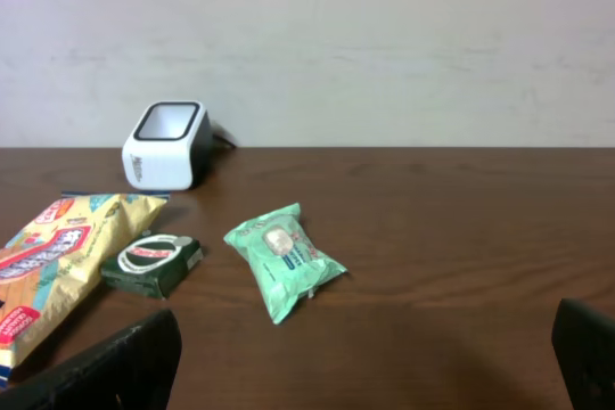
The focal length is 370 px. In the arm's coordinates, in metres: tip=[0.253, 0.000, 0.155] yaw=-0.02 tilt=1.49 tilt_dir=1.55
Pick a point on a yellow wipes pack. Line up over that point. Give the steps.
Yellow wipes pack: at (81, 231)
Going straight down, the gripper lands: below the image
Error right in the image ≈ -0.268 m
Error up in the image ≈ 0.225 m
Image right, in the arm's axes = (cos(yaw), sin(yaw)) = (cos(-0.02), sin(-0.02)) = (1.000, -0.020)
Image up, in the arm's axes = (-sin(yaw), cos(yaw)) = (0.020, 1.000)
Move = error right × image right + error up × image up = -0.268 × (1.000, -0.020) + 0.225 × (0.020, 1.000) = (-0.264, 0.230) m
Goal = tip + move = (0.253, 0.000) + (-0.264, 0.230) = (-0.011, 0.230) m
Distance to move = √((-0.264)² + 0.230²) = 0.350 m
Lined up already (within 0.02 m)? 0.350 ≥ 0.02, so no
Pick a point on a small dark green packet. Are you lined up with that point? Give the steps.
Small dark green packet: at (152, 265)
Going straight down, the gripper lands: below the image
Error right in the image ≈ -0.183 m
Error up in the image ≈ 0.186 m
Image right, in the arm's axes = (cos(yaw), sin(yaw)) = (cos(-0.02), sin(-0.02)) = (1.000, -0.020)
Image up, in the arm's axes = (-sin(yaw), cos(yaw)) = (0.020, 1.000)
Move = error right × image right + error up × image up = -0.183 × (1.000, -0.020) + 0.186 × (0.020, 1.000) = (-0.179, 0.190) m
Goal = tip + move = (0.253, 0.000) + (-0.179, 0.190) = (0.074, 0.190) m
Distance to move = √((-0.179)² + 0.190²) = 0.261 m
Lined up (within 0.02 m)? 0.261 ≥ 0.02, so no
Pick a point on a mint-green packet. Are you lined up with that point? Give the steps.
Mint-green packet: at (290, 267)
Going straight down, the gripper lands: below the image
Error right in the image ≈ -0.059 m
Error up in the image ≈ 0.181 m
Image right, in the arm's axes = (cos(yaw), sin(yaw)) = (cos(-0.02), sin(-0.02)) = (1.000, -0.020)
Image up, in the arm's axes = (-sin(yaw), cos(yaw)) = (0.020, 1.000)
Move = error right × image right + error up × image up = -0.059 × (1.000, -0.020) + 0.181 × (0.020, 1.000) = (-0.055, 0.182) m
Goal = tip + move = (0.253, 0.000) + (-0.055, 0.182) = (0.198, 0.182) m
Distance to move = √((-0.055)² + 0.182²) = 0.190 m
Lined up (within 0.02 m)? 0.190 ≥ 0.02, so no
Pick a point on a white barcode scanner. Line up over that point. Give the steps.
White barcode scanner: at (167, 148)
Going straight down, the gripper lands: below the image
Error right in the image ≈ -0.240 m
Error up in the image ≈ 0.366 m
Image right, in the arm's axes = (cos(yaw), sin(yaw)) = (cos(-0.02), sin(-0.02)) = (1.000, -0.020)
Image up, in the arm's axes = (-sin(yaw), cos(yaw)) = (0.020, 1.000)
Move = error right × image right + error up × image up = -0.240 × (1.000, -0.020) + 0.366 × (0.020, 1.000) = (-0.233, 0.371) m
Goal = tip + move = (0.253, 0.000) + (-0.233, 0.371) = (0.020, 0.371) m
Distance to move = √((-0.233)² + 0.371²) = 0.438 m
Lined up already (within 0.02 m)? 0.438 ≥ 0.02, so no
